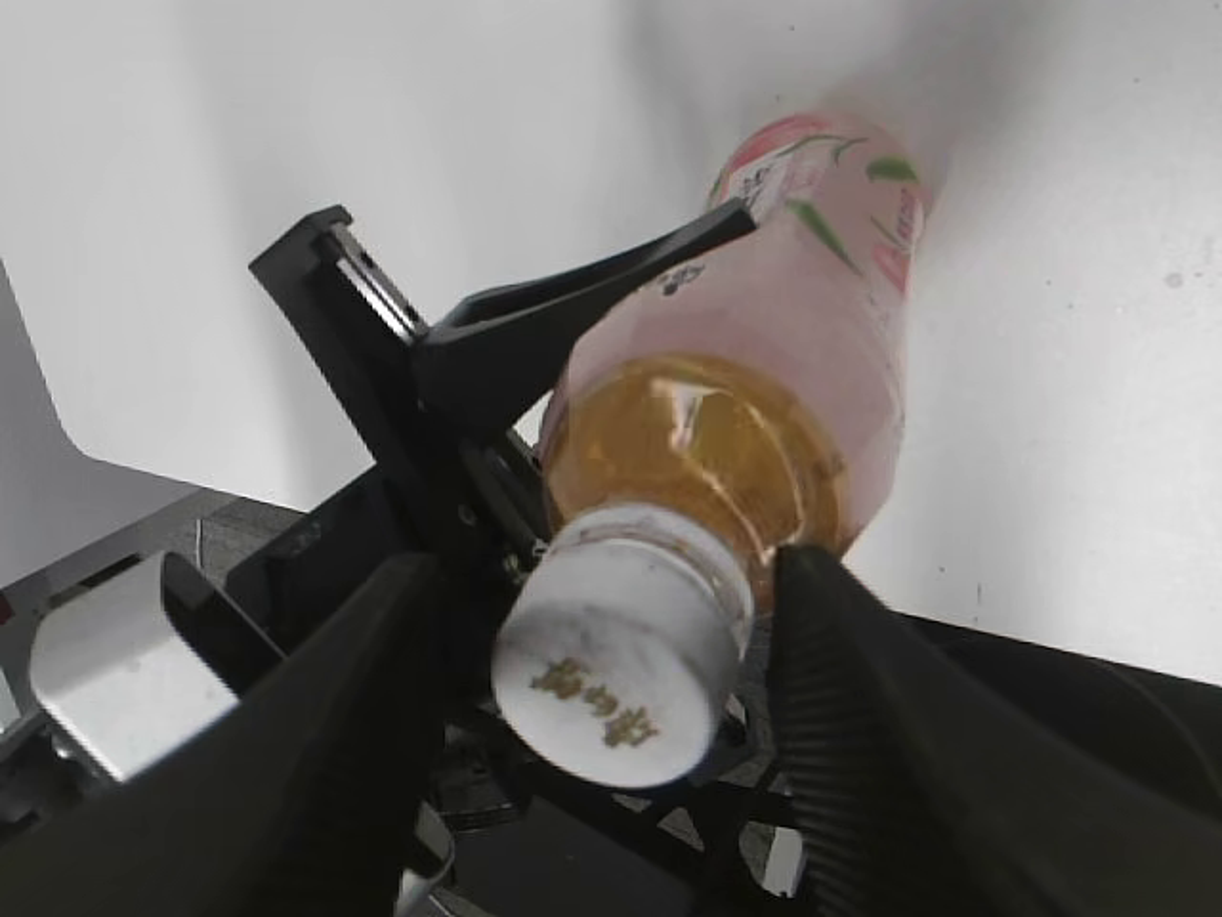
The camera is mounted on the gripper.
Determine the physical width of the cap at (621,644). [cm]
2.6
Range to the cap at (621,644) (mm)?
106
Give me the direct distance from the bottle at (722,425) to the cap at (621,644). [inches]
1.5
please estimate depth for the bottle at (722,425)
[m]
0.131
